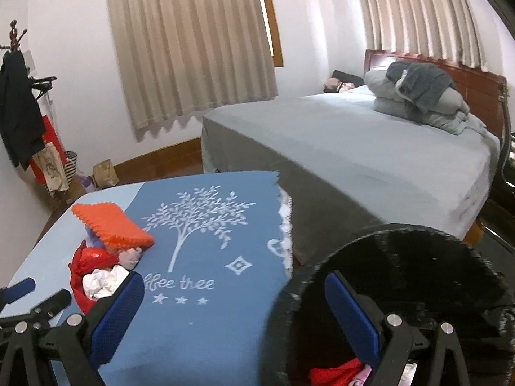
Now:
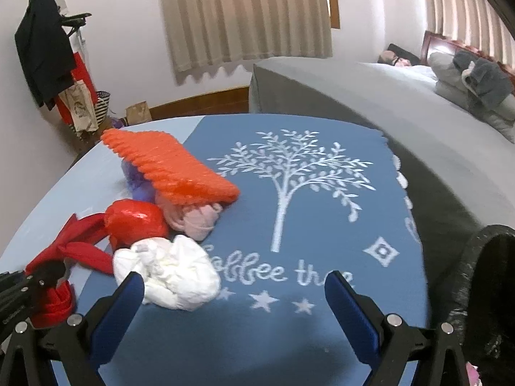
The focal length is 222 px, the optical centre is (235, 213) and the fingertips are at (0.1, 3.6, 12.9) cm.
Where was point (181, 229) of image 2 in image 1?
[118, 262]
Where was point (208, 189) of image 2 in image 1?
[128, 239]
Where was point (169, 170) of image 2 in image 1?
[106, 230]
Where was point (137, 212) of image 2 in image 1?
[94, 253]
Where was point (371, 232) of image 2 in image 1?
[235, 253]
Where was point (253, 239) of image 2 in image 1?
[158, 265]
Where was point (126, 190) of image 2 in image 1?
[89, 242]
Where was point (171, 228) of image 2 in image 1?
[115, 263]
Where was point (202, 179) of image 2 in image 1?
[126, 234]
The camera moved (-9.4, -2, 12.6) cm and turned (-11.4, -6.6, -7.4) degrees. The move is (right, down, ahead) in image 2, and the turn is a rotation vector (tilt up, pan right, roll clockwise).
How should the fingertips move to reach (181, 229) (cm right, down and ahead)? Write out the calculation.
In image 1: (118, 262)
Lens distortion: too large to triangulate
Depth ≈ 18.1 cm
Right of the camera ≈ -4.6 cm
Down from the camera ≈ 1.4 cm
Offset = (right, down, depth) − fingertips = (-4.6, 1.4, 18.1) − (0.1, 3.6, 12.9) = (-4.7, -2.2, 5.2) cm
Between the fingers? no
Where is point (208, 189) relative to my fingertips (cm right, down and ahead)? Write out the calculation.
In image 1: (128, 239)
Lens distortion: too large to triangulate
Depth ≈ 17.9 cm
Right of the camera = (x − centre x) × depth / focal length = (208 − 235) × 17.9 / 222 = -2.2 cm
Down from the camera = (y − centre y) × depth / focal length = (189 − 213) × 17.9 / 222 = -1.9 cm
Offset = (right, down, depth) − fingertips = (-2.2, -1.9, 17.9) − (0.1, 3.6, 12.9) = (-2.3, -5.5, 5.0) cm
Between the fingers? no
